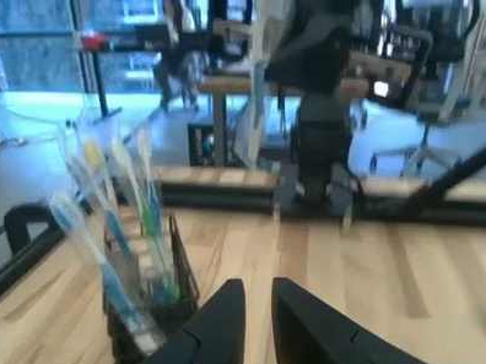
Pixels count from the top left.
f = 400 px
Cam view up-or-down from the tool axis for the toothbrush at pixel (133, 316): Down
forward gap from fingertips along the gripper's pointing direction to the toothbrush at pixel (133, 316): 184 millimetres
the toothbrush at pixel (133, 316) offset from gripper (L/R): 86 millimetres to the left
